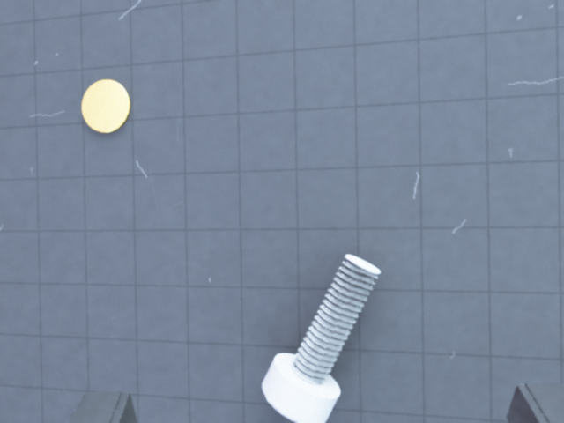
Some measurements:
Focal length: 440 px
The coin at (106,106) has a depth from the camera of 217 millimeters.
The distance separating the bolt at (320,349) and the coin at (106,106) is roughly 153 millimeters.
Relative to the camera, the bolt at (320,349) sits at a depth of 178 millimeters.
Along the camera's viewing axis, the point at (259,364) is 205 millimeters out.
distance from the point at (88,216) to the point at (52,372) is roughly 83 millimeters
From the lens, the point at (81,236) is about 223 millimeters away.
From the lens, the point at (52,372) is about 227 millimeters away.
